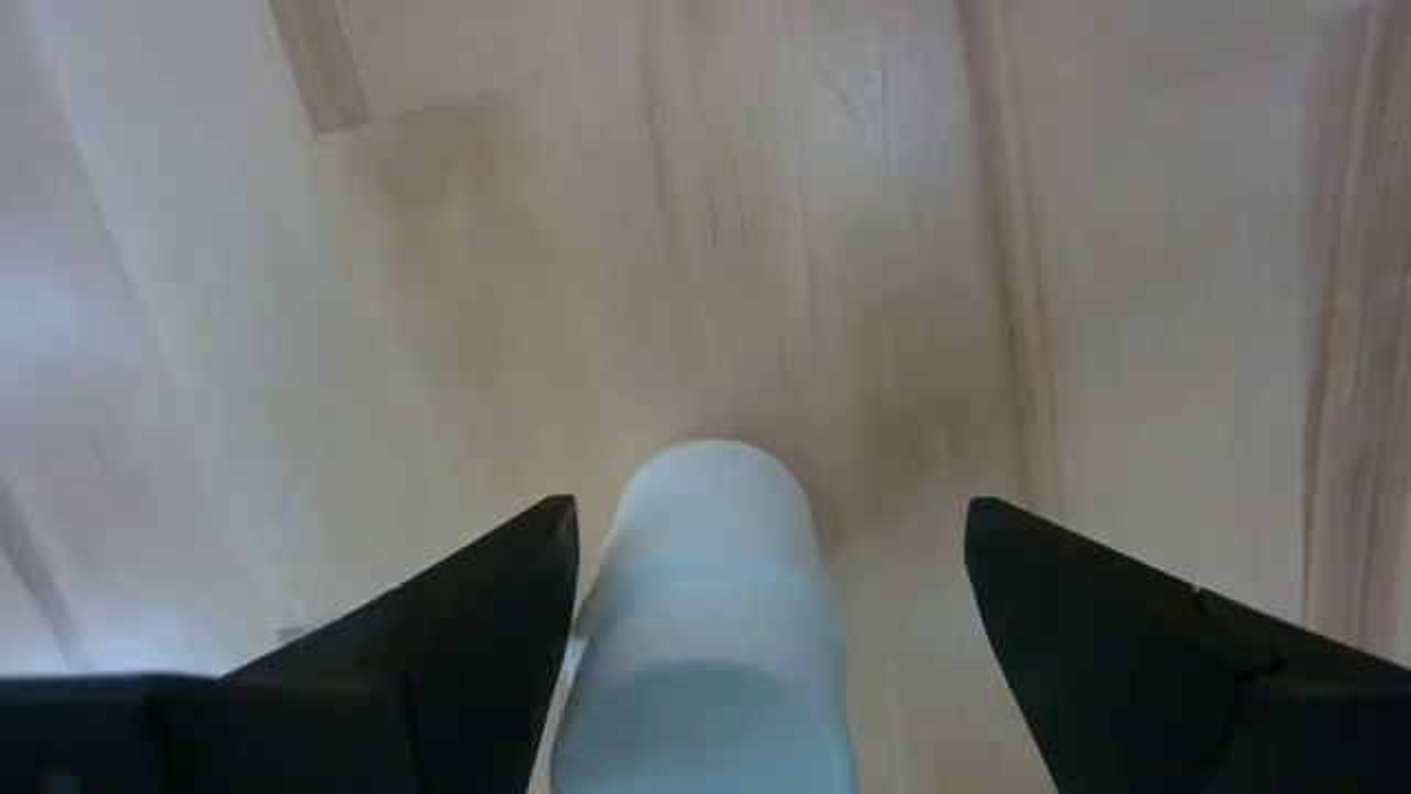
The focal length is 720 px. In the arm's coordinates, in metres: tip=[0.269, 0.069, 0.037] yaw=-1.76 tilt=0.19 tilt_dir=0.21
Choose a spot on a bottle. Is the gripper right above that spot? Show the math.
Bottle: pixel (706, 607)
Going straight down, the gripper lands at: (777, 528)
Error right in the image ~ -0.008 m
Error up in the image ~ -0.001 m
Image right, in the arm's axes = (cos(yaw), sin(yaw)) = (cos(-1.76), sin(-1.76)) = (-0.188, -0.982)
Image up, in the arm's axes = (-sin(yaw), cos(yaw)) = (0.982, -0.188)
Move = error right * image right + error up * image up = -0.008 * (-0.188, -0.982) + (-0.001) * (0.982, -0.188) = (0.001, 0.008) m
Target = tip + move = (0.269, 0.069) + (0.001, 0.008) = (0.270, 0.077) m
Distance to move = sqrt(0.001**2 + 0.008**2) = 0.008 m
Lined up (within 0.02 m)? 0.008 < 0.02, so yes
